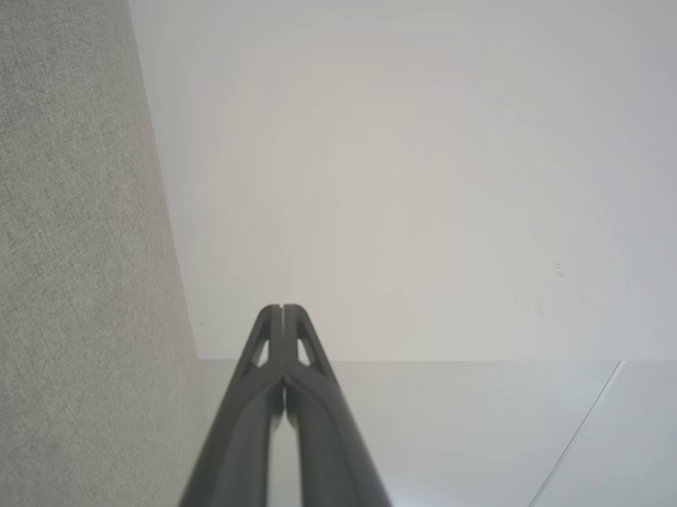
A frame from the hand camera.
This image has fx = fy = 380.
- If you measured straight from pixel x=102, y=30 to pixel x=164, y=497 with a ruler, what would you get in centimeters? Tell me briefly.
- Around 42.1 centimetres.
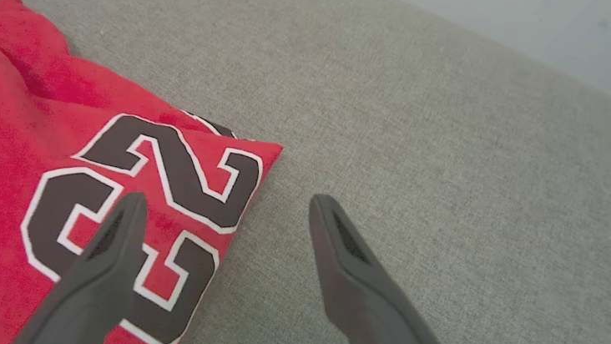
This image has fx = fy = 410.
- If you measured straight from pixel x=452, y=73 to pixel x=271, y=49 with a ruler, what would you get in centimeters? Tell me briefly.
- Around 12.5 centimetres.
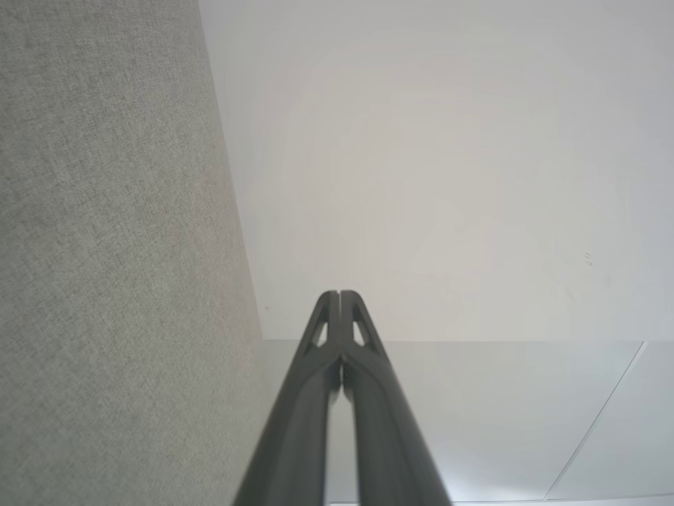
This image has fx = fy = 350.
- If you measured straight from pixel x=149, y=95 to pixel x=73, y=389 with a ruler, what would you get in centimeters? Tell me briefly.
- Around 18.0 centimetres.
